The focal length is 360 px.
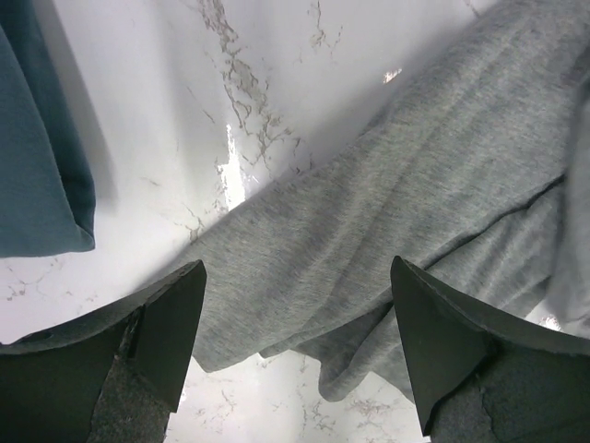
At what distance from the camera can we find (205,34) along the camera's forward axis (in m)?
0.168

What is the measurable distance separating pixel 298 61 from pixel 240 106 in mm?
37

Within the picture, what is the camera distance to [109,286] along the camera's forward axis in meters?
0.232

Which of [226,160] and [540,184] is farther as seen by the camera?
[540,184]

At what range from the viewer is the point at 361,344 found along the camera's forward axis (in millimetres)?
246

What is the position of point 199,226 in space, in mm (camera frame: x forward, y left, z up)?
(217, 61, -2)

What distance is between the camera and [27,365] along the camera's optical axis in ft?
0.173

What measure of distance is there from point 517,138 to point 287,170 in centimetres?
13.4

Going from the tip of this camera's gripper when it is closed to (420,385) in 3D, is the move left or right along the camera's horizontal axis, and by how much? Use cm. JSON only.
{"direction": "right", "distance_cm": 4.0}

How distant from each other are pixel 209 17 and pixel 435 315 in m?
0.157

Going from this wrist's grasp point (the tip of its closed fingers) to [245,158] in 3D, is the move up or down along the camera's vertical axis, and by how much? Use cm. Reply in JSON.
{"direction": "up", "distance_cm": 5.4}

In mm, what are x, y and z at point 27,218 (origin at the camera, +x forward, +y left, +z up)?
(154, 118, 2)

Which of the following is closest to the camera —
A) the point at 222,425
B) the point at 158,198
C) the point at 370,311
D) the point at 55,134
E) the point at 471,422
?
the point at 471,422

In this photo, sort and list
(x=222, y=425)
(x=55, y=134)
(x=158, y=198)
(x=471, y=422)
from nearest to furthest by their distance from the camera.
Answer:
1. (x=471, y=422)
2. (x=55, y=134)
3. (x=158, y=198)
4. (x=222, y=425)

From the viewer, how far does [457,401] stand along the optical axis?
87 millimetres

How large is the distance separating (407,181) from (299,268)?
0.258 feet

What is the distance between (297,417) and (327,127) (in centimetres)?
25.9

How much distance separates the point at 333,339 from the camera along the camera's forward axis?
268mm

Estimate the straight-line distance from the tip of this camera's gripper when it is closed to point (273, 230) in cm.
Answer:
6.3

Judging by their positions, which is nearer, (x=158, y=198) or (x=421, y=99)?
(x=421, y=99)

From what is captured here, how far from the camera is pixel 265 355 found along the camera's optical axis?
0.255m

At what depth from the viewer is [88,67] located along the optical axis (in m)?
0.170

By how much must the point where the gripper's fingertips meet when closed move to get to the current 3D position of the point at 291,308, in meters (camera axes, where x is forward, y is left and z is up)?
(0.069, 0.003, -0.033)

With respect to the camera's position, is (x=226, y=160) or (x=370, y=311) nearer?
(x=226, y=160)

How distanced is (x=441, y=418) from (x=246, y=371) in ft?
0.704

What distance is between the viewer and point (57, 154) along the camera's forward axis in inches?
6.72

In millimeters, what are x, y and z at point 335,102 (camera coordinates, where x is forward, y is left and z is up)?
(189, -18, 63)
